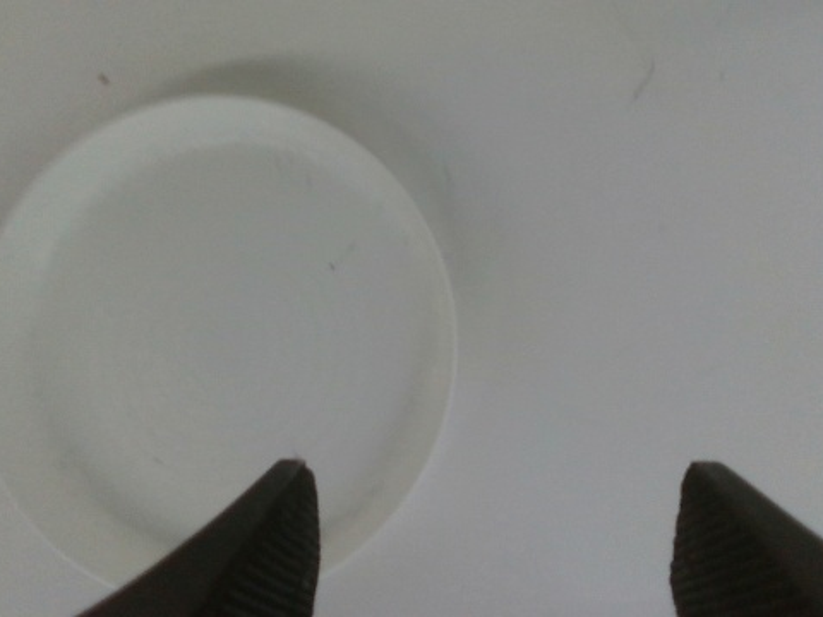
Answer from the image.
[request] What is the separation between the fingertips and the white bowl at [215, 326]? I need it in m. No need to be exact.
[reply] About 0.20m straight-line.
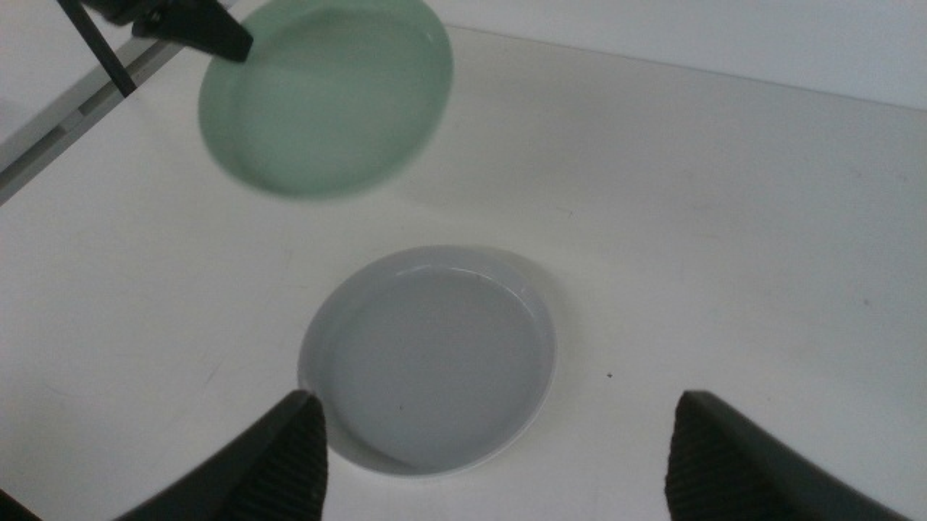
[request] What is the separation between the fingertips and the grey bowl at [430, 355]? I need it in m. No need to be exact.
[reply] About 0.36m straight-line.
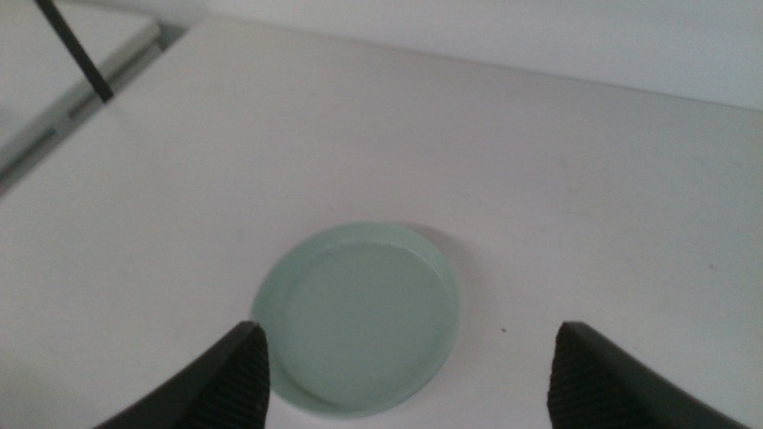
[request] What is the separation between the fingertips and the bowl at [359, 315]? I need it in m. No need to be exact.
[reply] About 0.36m straight-line.
